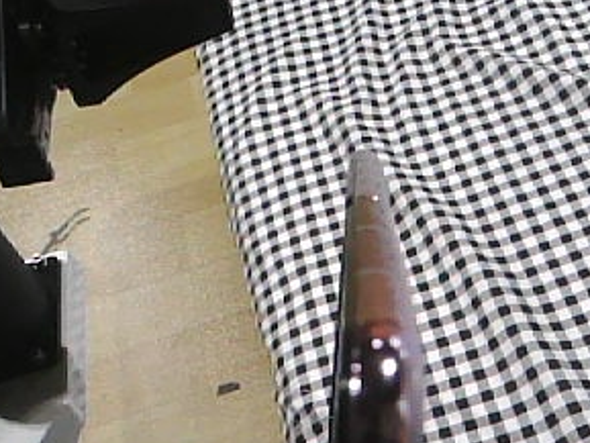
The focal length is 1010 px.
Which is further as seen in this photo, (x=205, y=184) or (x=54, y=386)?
(x=205, y=184)

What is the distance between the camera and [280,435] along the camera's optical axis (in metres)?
1.400

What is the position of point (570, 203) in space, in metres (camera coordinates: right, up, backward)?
(0.247, 0.016, -0.890)

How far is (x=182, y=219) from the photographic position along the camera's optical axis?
68.99 inches

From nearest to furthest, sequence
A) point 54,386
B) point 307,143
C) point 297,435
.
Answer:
point 54,386 → point 297,435 → point 307,143

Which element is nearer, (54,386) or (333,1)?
(54,386)

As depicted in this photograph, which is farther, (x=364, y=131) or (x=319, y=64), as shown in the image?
(x=319, y=64)

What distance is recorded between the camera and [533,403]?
76.1cm

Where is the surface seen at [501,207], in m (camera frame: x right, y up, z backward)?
(0.188, 0.013, -0.908)

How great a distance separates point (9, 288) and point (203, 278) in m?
1.114

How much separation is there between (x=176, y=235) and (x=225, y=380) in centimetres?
33.0

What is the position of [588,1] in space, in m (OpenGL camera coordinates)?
(0.311, 0.233, -1.064)

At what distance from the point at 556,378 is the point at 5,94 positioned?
0.515 meters

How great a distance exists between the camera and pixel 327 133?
3.396 feet

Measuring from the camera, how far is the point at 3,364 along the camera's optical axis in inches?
21.46

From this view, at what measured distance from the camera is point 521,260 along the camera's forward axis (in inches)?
33.96

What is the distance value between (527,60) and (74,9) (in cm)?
70.0

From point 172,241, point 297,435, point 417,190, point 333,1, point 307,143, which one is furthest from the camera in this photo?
point 172,241

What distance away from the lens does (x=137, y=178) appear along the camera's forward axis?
185.7cm

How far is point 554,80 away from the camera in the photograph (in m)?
0.998

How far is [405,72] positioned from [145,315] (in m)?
0.730

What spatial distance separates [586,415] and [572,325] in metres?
0.089

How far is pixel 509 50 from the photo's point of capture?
1.046 metres
